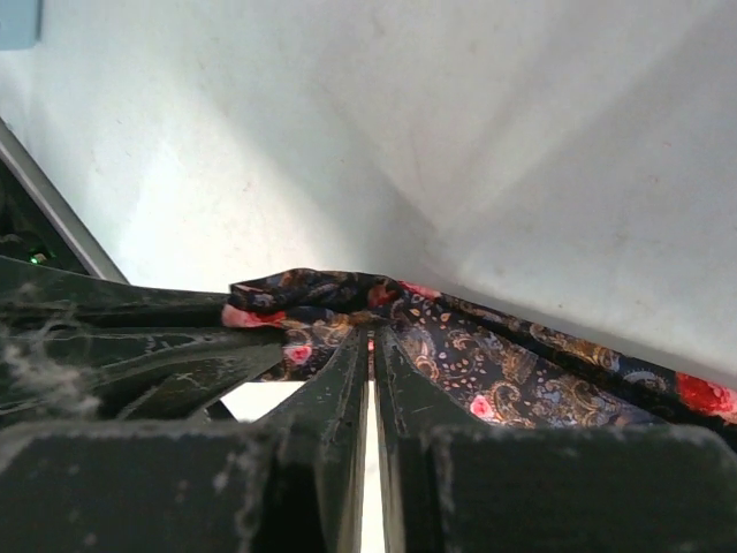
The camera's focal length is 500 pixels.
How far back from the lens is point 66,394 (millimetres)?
97 mm.

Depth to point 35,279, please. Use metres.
0.108 m.

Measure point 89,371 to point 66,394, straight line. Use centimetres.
0.6 cm.

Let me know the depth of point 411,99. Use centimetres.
14.9 cm.

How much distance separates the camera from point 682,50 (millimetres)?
108 mm.

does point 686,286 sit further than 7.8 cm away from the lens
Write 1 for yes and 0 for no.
1

